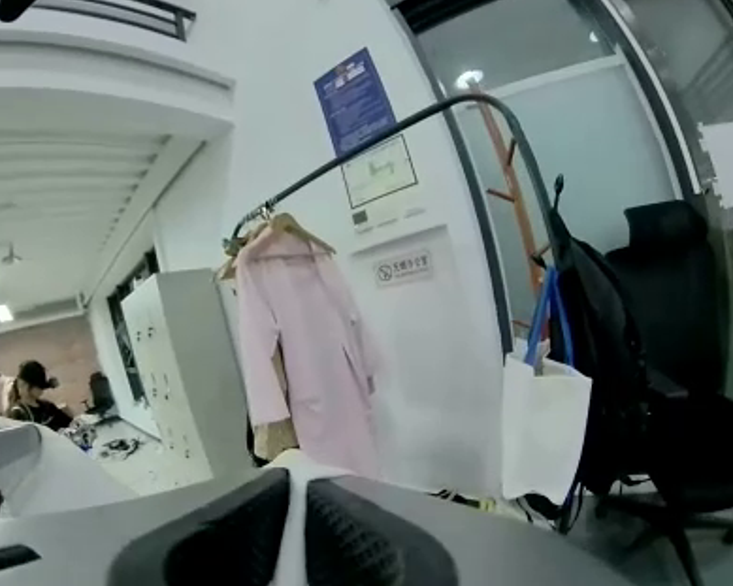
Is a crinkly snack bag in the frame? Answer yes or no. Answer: no
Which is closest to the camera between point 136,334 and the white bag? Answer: the white bag
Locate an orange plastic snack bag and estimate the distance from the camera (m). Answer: can't see any orange plastic snack bag
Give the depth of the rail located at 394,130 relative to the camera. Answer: 0.71 m
